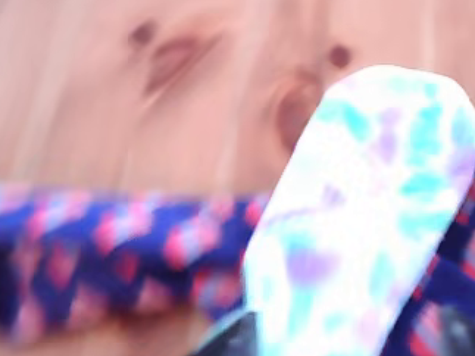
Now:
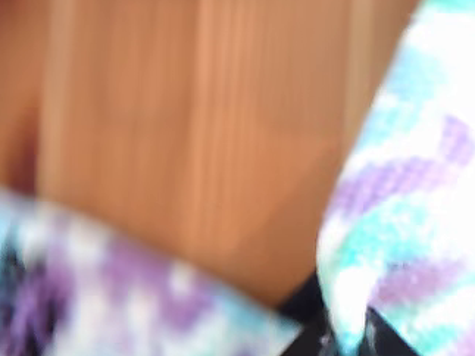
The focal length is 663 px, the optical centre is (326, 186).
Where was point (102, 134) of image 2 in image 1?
out of view
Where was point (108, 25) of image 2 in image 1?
out of view
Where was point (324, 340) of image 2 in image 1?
on the gripper
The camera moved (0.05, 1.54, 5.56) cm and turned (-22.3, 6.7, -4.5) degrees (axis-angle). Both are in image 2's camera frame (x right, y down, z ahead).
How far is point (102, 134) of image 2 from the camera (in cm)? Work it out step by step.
Same point in image 1: out of view, so can't triangulate
Depth ~ 20.2 cm
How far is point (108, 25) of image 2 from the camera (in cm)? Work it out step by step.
Same point in image 1: out of view, so can't triangulate
Depth ~ 20.3 cm
